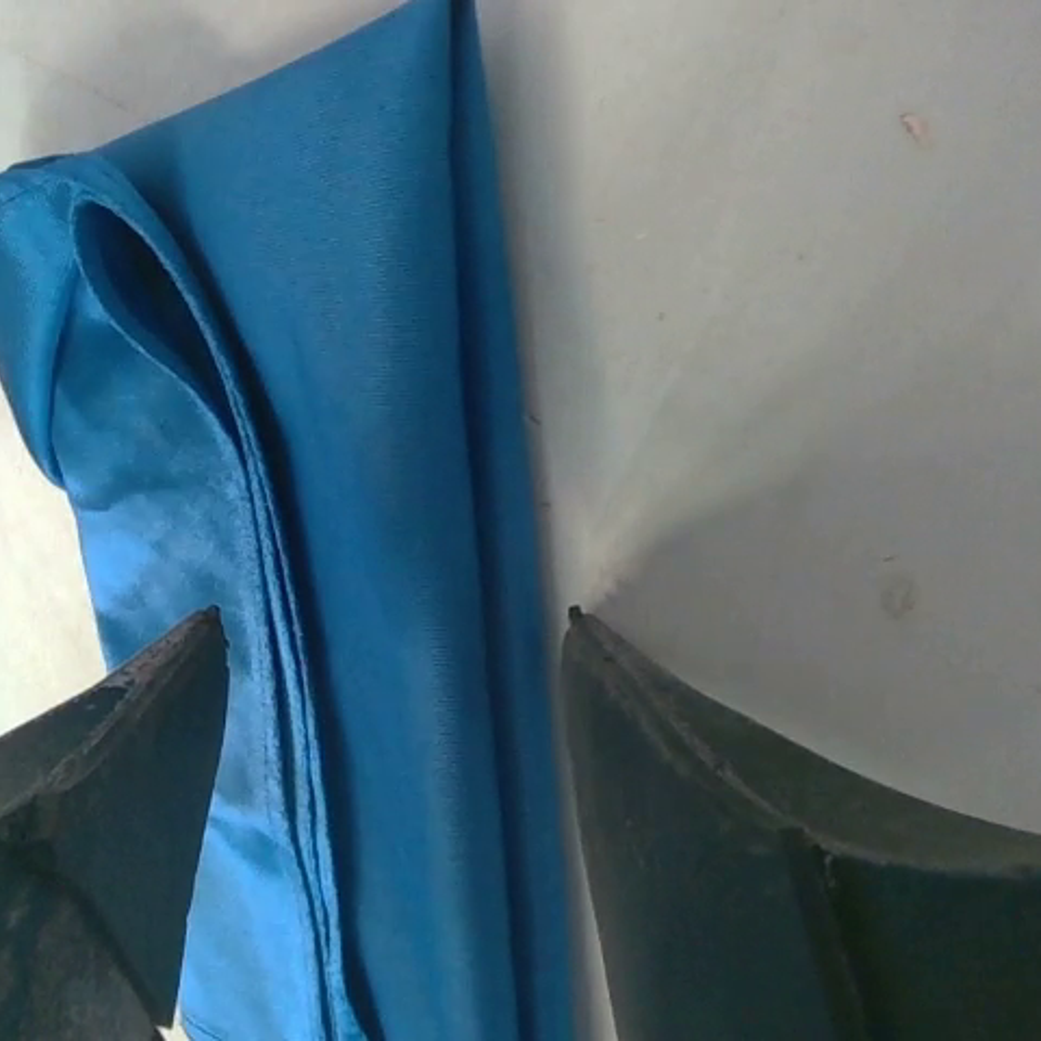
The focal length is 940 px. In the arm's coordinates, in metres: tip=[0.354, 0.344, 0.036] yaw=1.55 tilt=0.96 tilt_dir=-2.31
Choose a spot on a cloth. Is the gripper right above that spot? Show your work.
Cloth: at (230, 276)
Where the gripper would land: (416, 617)
Offset right in the image ≈ -0.049 m
Offset up in the image ≈ 0.052 m
Image right, in the arm's axes = (cos(yaw), sin(yaw)) = (cos(1.55), sin(1.55)) = (0.021, 1.000)
Image up, in the arm's axes = (-sin(yaw), cos(yaw)) = (-1.000, 0.021)
Move = offset right * image right + offset up * image up = -0.049 * (0.021, 1.000) + 0.052 * (-1.000, 0.021) = (-0.053, -0.048) m
Goal = tip + move = (0.354, 0.344) + (-0.053, -0.048) = (0.301, 0.296) m
Distance to move = sqrt((-0.053)^2 + (-0.048)^2) = 0.072 m
Lined up (within 0.02 m)? 0.072 >= 0.02, so no
